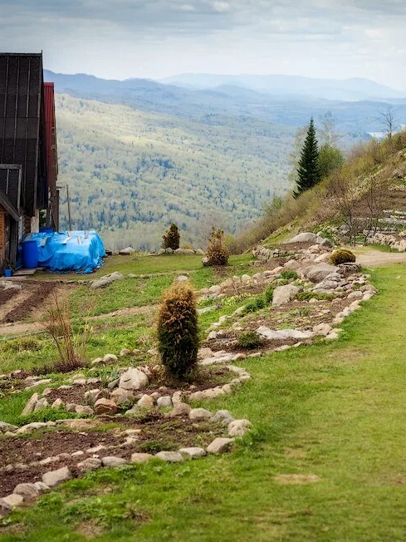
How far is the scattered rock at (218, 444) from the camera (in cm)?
970.3
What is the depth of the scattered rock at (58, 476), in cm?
883.6
